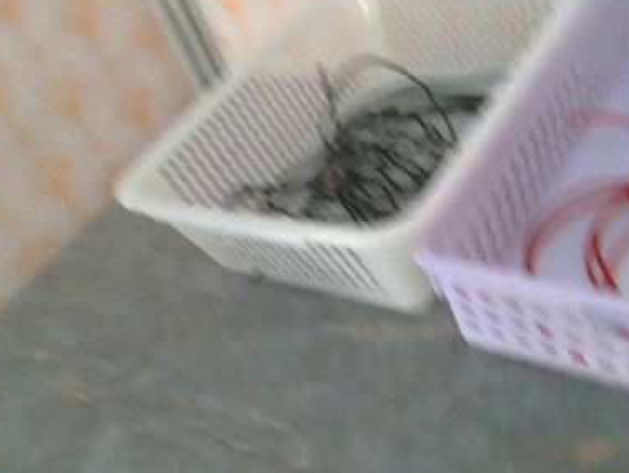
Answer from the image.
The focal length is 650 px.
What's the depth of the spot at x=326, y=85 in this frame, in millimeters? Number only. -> 626
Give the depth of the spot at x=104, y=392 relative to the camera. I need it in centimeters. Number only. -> 48.0
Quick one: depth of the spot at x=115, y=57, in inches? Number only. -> 30.8
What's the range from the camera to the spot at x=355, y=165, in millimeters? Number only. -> 555
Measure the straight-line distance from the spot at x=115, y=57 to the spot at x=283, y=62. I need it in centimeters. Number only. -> 28.9
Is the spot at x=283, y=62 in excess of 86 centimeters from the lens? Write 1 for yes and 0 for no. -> 0
